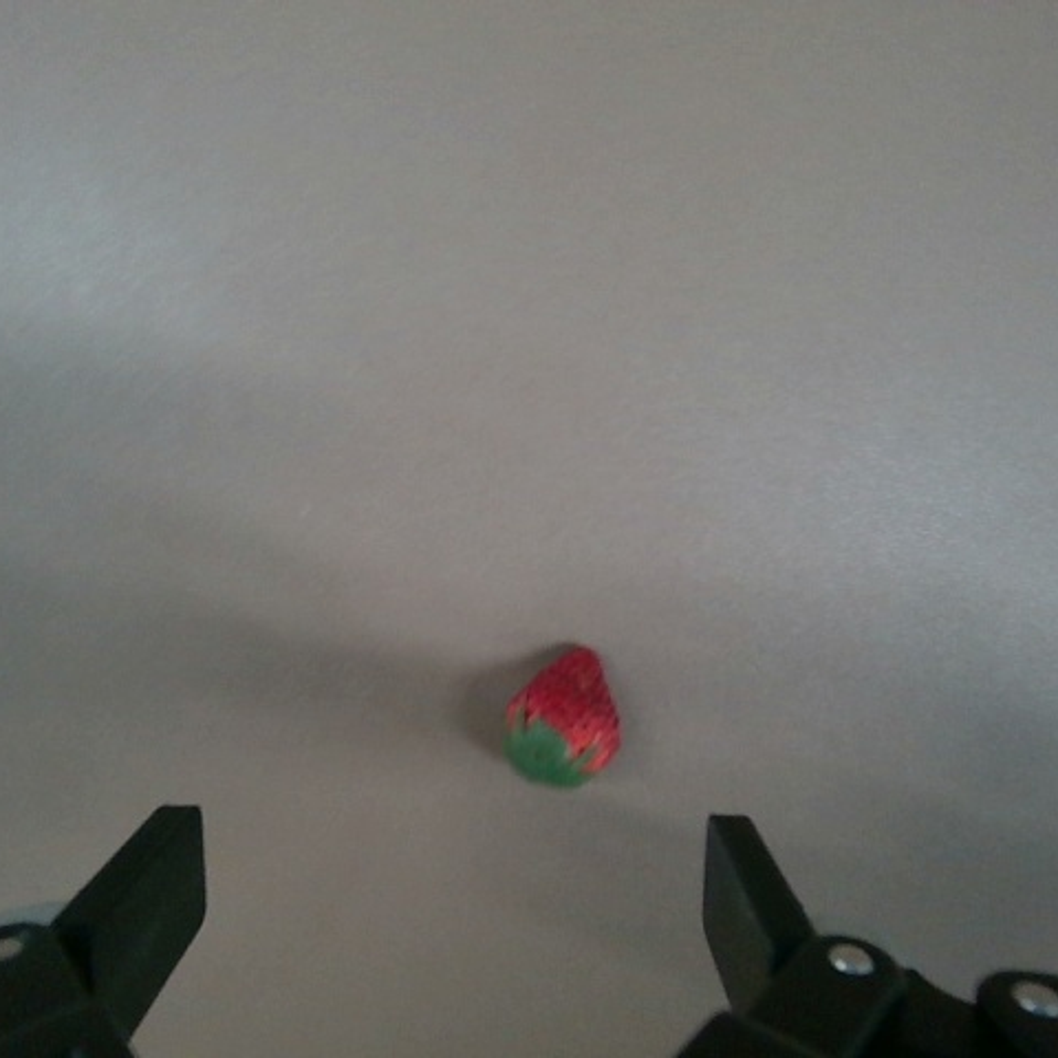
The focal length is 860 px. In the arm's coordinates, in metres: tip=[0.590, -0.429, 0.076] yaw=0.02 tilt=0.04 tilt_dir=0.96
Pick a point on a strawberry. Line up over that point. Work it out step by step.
Strawberry: pixel (560, 717)
Going straight down, the gripper lands at: (467, 741)
Gap right in the image ≈ 0.024 m
Gap up in the image ≈ 0.014 m
Image right, in the arm's axes = (cos(yaw), sin(yaw)) = (cos(0.02), sin(0.02)) = (1.000, 0.020)
Image up, in the arm's axes = (-sin(yaw), cos(yaw)) = (-0.020, 1.000)
Move = gap right × image right + gap up × image up = 0.024 × (1.000, 0.020) + 0.014 × (-0.020, 1.000) = (0.024, 0.014) m
Goal = tip + move = (0.590, -0.429) + (0.024, 0.014) = (0.614, -0.415) m
Length of the move = √(0.024² + 0.014²) = 0.028 m
Already lined up (within 0.02 m)? 0.028 ≥ 0.02, so no
